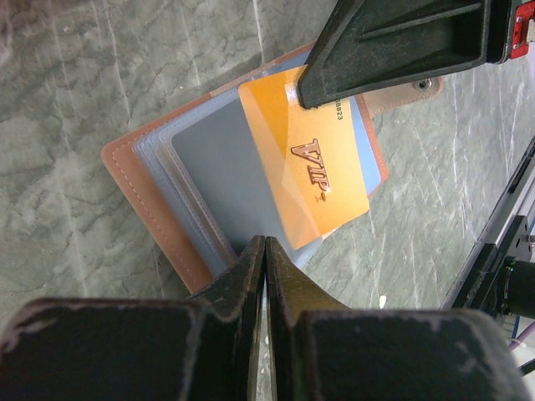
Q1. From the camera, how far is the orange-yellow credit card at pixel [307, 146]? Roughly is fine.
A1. It's roughly 6 in from the lens.

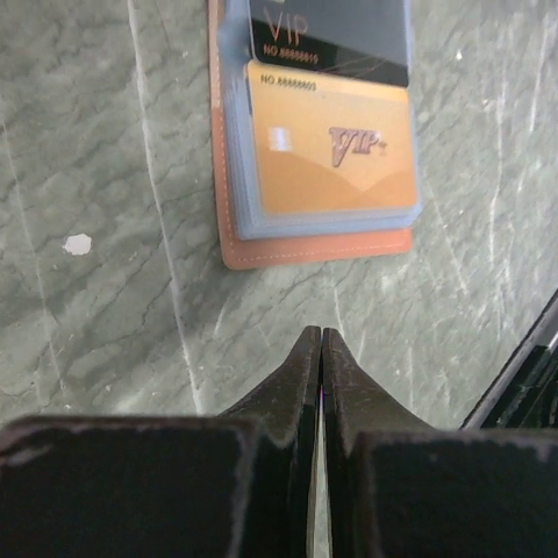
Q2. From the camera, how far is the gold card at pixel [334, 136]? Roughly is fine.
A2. It's roughly 7 in from the lens.

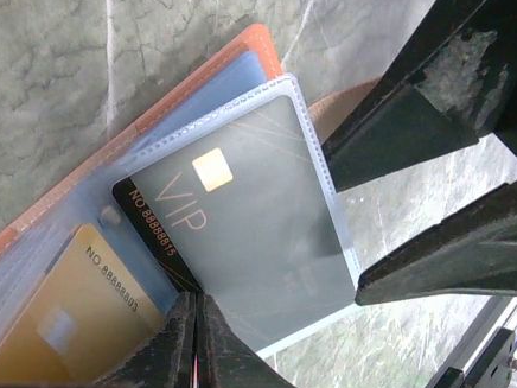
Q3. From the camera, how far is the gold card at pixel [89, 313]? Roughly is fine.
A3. It's roughly 5 in from the lens.

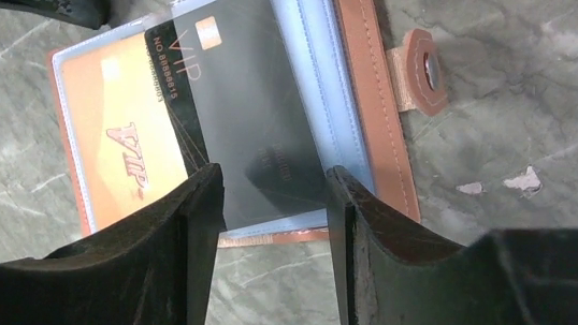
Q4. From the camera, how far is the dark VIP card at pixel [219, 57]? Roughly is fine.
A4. It's roughly 6 in from the lens.

